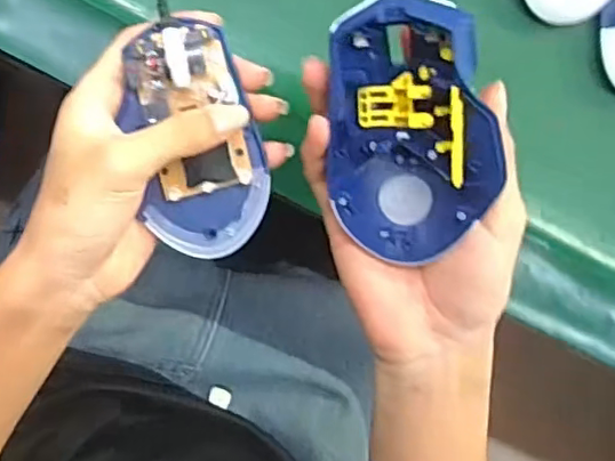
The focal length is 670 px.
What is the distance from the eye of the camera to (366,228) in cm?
33.5

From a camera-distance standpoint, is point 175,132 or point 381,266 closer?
point 175,132

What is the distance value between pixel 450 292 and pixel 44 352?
19.8 cm

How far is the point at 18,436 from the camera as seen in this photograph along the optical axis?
0.412 meters

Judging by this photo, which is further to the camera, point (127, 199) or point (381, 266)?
point (381, 266)

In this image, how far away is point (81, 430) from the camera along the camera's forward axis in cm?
43.0

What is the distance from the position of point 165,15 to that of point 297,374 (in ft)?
0.986

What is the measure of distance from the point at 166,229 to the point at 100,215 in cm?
4.7

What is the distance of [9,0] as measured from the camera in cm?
37.1

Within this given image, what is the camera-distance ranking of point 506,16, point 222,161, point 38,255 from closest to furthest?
point 38,255, point 222,161, point 506,16

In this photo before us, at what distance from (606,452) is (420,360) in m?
1.362

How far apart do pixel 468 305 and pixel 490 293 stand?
1.2 cm

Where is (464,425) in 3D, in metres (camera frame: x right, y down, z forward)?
(0.076, 0.097, 0.356)

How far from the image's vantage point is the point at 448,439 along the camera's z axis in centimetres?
35.4

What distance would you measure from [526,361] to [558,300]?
4.003ft

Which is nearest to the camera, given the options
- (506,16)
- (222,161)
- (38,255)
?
(38,255)

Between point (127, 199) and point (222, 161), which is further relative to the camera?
point (222, 161)

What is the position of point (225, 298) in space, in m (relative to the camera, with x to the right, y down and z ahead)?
(-0.065, 0.052, 0.519)

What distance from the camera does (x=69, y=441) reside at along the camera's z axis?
42.3cm

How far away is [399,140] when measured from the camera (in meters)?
0.330

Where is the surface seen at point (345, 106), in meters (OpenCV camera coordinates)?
(0.017, -0.058, 0.310)

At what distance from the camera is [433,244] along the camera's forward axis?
0.326m

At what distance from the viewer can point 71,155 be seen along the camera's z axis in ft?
0.929
